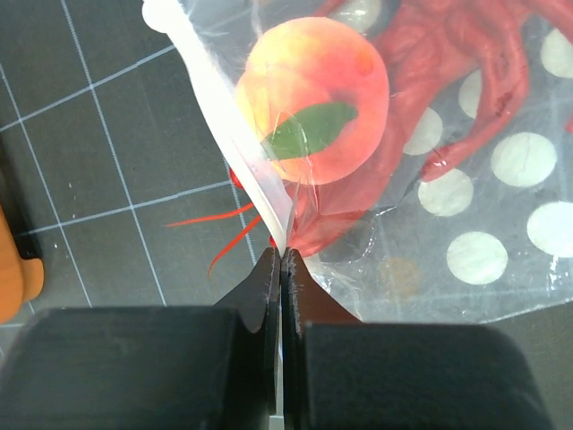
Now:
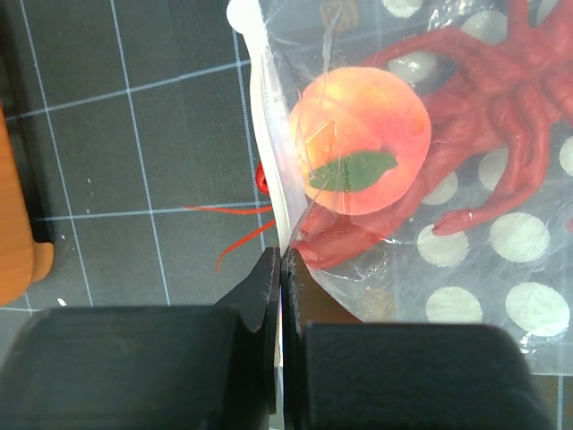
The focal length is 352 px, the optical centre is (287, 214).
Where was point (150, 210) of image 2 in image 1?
[131, 206]
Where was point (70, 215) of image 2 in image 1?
[58, 223]
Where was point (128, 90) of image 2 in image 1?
[91, 86]
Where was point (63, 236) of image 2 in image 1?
[55, 246]
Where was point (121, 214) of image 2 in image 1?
[104, 214]
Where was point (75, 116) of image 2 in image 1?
[47, 121]
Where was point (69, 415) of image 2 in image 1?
on the gripper
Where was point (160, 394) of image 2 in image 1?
on the gripper
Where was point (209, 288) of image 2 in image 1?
[199, 277]
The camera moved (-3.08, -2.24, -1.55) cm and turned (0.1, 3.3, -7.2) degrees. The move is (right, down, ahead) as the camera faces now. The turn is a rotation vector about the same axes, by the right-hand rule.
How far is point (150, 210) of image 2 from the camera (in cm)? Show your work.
In image 1: (131, 206)
Lens distortion: small
Corrected for the turn = (131, 206) rotated by (-0.1, -3.3, 7.2) degrees = (108, 185)
Parallax in x = 108 − 150 = -42 px
Pixels from centre = 108 − 287 = -179 px
Depth = (focal length × move right − pixels from centre × move ahead) ÷ parallax = (352 × (-3.08) − (-179) × (-1.55)) ÷ (-42) = (-1084.16 − 277.45) ÷ (-42) = -1361.61 ÷ (-42) = 32.4 cm
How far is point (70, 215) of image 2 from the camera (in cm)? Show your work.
In image 1: (58, 223)
Lens distortion: small
Corrected for the turn = (58, 223) rotated by (-0.1, -3.3, 7.2) degrees = (29, 193)
Parallax in x = 29 − 70 = -41 px
Pixels from centre = 29 − 287 = -258 px
Depth = (focal length × move right − pixels from centre × move ahead) ÷ parallax = (352 × (-3.08) − (-258) × (-1.55)) ÷ (-41) = (-1084.16 − 399.9) ÷ (-41) = -1484.06 ÷ (-41) = 36.2 cm
